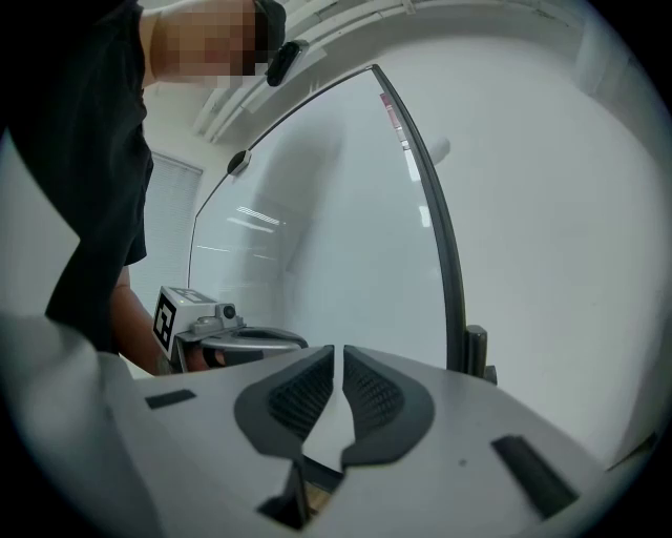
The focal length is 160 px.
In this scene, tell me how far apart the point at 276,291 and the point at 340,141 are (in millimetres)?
313

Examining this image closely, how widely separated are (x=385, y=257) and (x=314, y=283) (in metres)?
0.120

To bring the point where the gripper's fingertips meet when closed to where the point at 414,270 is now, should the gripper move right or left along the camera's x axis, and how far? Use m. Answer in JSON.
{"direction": "right", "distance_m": 0.096}

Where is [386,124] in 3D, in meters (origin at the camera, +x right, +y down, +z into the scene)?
(0.081, -0.236, 0.199)

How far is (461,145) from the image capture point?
0.165 metres

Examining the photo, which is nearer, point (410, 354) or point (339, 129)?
point (410, 354)

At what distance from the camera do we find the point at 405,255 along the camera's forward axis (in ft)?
0.592

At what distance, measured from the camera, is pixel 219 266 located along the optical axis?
48.2 cm

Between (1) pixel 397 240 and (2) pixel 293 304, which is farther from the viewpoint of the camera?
(2) pixel 293 304

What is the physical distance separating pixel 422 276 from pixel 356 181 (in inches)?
6.66

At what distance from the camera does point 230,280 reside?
0.423 metres

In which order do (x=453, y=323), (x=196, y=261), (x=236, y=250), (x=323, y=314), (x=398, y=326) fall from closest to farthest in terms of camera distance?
1. (x=453, y=323)
2. (x=398, y=326)
3. (x=323, y=314)
4. (x=236, y=250)
5. (x=196, y=261)

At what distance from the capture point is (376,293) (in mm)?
198

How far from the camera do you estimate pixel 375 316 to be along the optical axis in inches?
7.76

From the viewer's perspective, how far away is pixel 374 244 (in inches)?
8.03

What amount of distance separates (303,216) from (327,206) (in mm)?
51

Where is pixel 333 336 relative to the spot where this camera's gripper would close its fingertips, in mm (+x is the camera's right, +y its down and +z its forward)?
(1, 49, 122)

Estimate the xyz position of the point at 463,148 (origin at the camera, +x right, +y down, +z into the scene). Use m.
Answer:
(0.188, -0.179, 0.164)

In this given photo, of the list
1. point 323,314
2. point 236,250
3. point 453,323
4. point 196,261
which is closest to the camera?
point 453,323

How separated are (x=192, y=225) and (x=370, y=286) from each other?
5.458 ft

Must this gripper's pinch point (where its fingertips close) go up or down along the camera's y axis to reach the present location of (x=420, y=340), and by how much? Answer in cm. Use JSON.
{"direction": "down", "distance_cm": 3.0}

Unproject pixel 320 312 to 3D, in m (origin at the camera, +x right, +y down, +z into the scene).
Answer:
(-0.026, 0.068, 0.243)

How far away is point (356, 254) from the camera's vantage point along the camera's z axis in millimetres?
217

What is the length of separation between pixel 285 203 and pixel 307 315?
0.751 ft

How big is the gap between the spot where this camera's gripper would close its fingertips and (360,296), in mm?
111

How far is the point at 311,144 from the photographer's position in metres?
0.287
